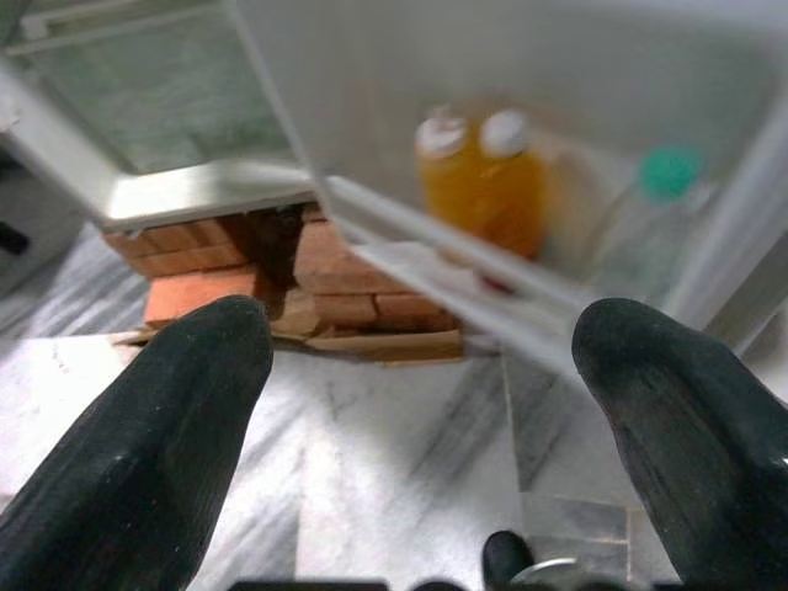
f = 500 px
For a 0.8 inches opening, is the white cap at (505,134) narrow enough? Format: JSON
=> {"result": false}
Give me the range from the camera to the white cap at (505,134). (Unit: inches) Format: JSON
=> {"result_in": 15.3}
